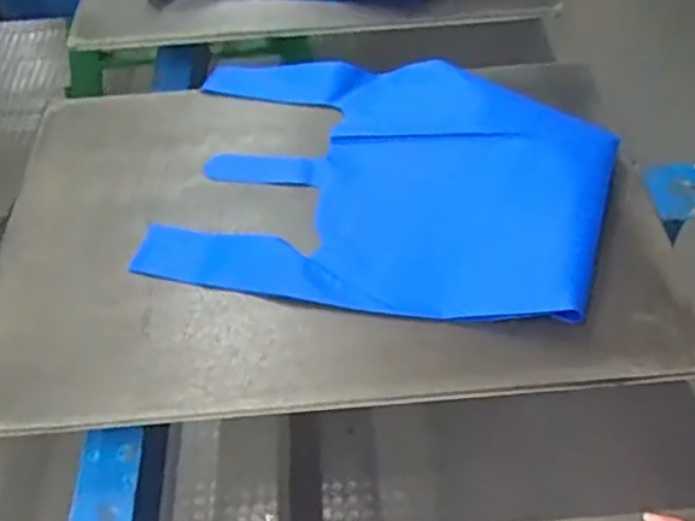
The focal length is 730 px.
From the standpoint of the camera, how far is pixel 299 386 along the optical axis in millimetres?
565

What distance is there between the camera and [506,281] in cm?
60.7

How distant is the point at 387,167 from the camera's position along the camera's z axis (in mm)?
709

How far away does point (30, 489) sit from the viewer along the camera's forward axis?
1282mm

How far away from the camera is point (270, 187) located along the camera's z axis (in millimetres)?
702

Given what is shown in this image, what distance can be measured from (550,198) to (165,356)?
1.196ft

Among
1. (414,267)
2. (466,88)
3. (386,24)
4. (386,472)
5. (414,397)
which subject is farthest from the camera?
(386,472)

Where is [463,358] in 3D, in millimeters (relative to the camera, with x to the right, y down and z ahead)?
(93, 79, 579)

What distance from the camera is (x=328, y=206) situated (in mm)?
685

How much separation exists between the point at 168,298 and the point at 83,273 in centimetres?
8.0

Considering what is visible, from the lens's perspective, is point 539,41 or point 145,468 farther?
point 539,41

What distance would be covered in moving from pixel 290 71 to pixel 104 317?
35.5 centimetres

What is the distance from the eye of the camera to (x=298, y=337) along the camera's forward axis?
1.951 feet

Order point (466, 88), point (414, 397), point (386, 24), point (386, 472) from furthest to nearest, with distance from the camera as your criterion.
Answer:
point (386, 472) > point (386, 24) > point (466, 88) > point (414, 397)

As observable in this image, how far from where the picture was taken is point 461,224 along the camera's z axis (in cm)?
66.2

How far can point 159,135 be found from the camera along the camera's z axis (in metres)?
0.76

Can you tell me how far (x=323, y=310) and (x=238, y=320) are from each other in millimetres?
72

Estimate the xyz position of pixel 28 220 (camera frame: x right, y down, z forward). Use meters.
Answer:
(-0.301, -0.038, 0.691)

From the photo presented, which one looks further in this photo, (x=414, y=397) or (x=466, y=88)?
(x=466, y=88)

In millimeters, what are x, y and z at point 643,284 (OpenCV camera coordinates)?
(252, 20, 613)

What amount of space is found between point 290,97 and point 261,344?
1.049ft

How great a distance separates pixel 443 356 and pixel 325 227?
16.9cm
